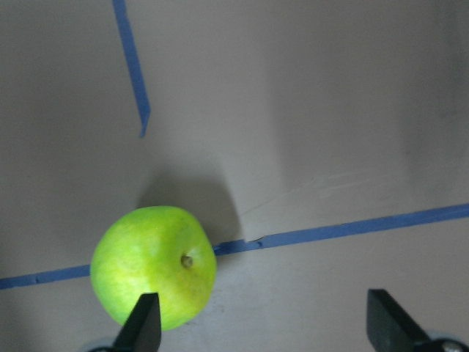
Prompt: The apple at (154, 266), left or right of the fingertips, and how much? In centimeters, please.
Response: 6.3 centimeters left

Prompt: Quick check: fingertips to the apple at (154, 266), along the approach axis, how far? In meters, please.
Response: 0.055 meters

